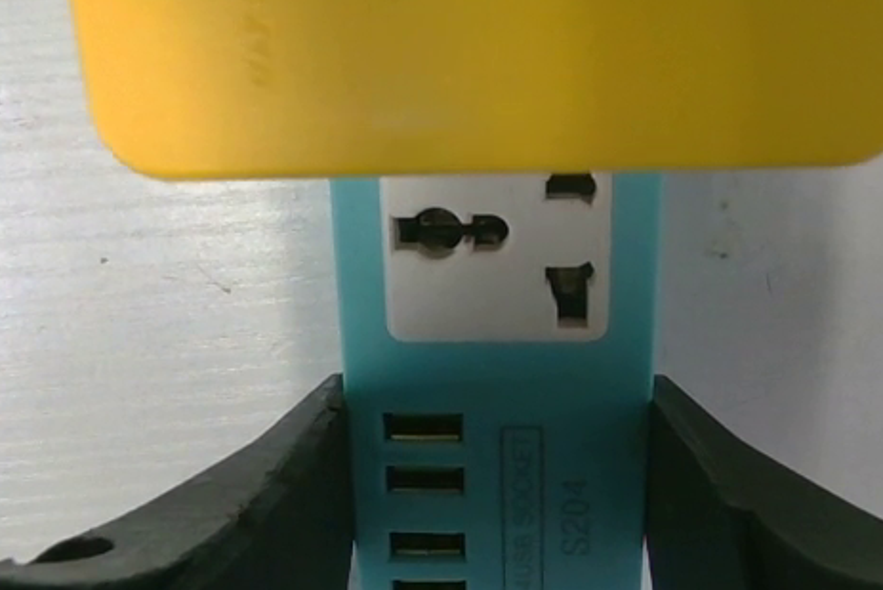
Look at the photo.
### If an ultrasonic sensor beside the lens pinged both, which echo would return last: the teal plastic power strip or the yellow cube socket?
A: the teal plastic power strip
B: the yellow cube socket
A: the teal plastic power strip

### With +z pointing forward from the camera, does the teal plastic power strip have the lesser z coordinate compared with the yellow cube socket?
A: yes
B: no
B: no

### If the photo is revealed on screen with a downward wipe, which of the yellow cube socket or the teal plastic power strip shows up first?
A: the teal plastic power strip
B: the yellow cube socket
B: the yellow cube socket

